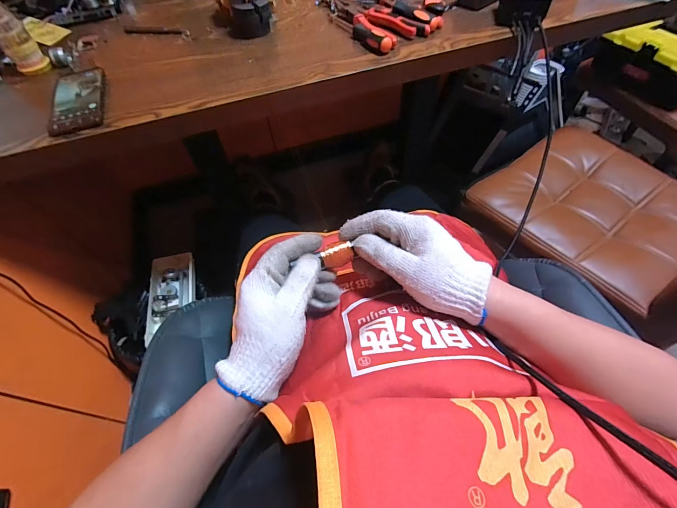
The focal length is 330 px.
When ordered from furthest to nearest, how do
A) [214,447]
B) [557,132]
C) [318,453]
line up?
[557,132]
[214,447]
[318,453]

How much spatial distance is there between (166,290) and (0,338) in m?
0.306

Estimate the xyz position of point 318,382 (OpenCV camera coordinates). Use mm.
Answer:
(-17, 106, 276)

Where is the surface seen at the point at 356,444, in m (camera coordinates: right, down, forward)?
(0.010, 0.102, 0.179)

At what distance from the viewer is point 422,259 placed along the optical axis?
307 millimetres

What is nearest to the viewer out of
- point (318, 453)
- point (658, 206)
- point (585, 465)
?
point (318, 453)

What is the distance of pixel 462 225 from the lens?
0.667m

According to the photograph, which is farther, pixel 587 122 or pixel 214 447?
pixel 587 122

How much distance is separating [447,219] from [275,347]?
0.477 meters

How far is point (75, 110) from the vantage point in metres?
0.490

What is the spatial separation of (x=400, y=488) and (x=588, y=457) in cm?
11.6

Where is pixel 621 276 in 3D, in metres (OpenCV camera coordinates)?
(0.549, 0.044, 0.648)

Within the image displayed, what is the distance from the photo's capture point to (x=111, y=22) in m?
0.663

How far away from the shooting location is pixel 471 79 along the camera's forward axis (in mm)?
1097

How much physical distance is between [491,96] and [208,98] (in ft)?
2.951

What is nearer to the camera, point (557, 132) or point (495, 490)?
point (495, 490)

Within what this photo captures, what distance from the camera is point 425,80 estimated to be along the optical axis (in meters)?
1.038

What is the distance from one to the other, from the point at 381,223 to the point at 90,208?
0.974 meters

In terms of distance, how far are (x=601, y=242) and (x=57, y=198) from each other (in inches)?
50.08

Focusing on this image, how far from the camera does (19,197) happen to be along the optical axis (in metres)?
0.719

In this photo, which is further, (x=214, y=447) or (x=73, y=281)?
(x=73, y=281)

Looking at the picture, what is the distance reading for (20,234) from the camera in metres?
0.711

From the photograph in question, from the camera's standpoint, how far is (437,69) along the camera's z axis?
1.007 meters
